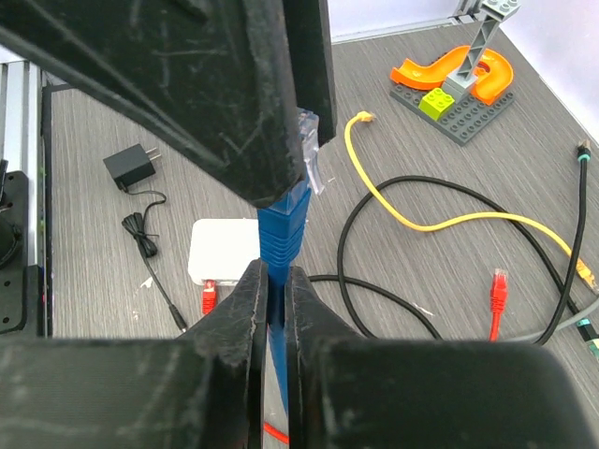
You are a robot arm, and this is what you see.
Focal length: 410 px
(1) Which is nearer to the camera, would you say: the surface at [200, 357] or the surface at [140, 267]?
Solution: the surface at [200, 357]
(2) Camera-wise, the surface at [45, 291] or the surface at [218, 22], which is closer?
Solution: the surface at [218, 22]
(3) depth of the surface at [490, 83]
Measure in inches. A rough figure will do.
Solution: about 22in
